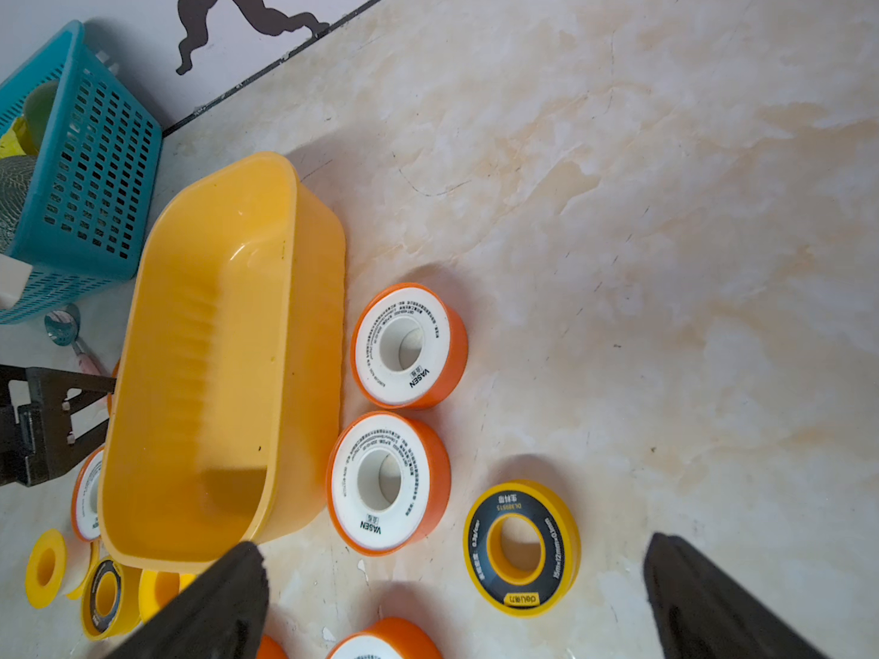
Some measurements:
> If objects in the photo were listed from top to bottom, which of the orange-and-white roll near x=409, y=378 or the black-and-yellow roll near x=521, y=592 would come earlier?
The orange-and-white roll
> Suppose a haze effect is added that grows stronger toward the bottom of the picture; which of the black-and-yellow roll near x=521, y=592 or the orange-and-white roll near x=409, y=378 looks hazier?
The black-and-yellow roll
